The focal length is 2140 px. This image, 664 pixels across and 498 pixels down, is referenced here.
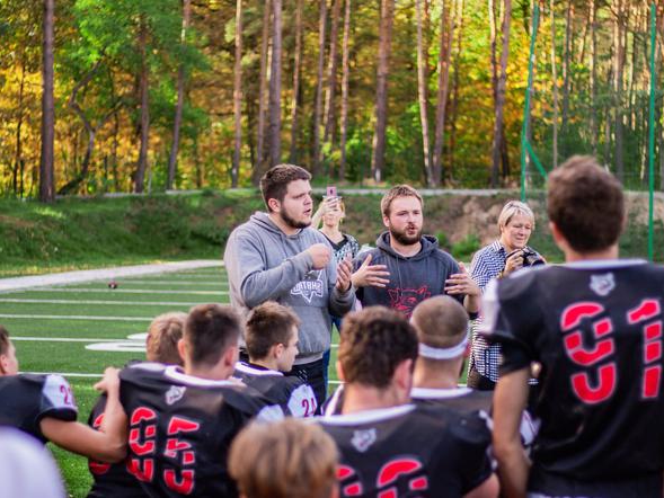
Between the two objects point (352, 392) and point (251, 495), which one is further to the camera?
point (352, 392)

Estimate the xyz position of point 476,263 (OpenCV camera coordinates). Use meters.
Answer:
(0.95, 0.09, 14.05)

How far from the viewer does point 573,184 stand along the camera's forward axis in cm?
644

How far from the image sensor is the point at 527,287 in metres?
6.50

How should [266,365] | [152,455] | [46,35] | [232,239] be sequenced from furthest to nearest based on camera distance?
[46,35], [232,239], [266,365], [152,455]

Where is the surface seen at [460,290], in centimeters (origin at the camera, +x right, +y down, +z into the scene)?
(71, 23, 1190)

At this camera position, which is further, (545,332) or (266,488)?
(545,332)

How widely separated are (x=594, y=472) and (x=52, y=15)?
196ft

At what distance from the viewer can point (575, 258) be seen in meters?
6.60

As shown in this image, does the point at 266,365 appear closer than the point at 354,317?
No

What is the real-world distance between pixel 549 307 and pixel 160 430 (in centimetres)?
220

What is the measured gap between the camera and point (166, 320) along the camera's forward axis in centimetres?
928

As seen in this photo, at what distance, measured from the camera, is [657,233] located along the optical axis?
5588cm

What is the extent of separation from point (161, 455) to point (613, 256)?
2.34 metres

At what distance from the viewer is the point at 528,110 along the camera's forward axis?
4659 centimetres

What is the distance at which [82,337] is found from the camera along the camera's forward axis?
28.2m

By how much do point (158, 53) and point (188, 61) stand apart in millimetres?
1217

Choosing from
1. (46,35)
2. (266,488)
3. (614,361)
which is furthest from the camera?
(46,35)

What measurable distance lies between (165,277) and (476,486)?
1710 inches

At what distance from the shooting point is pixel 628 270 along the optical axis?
21.5ft

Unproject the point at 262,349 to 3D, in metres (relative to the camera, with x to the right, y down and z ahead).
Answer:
(-0.32, 0.46, 9.71)

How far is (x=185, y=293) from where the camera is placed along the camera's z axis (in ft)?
137

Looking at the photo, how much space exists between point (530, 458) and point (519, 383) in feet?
2.25
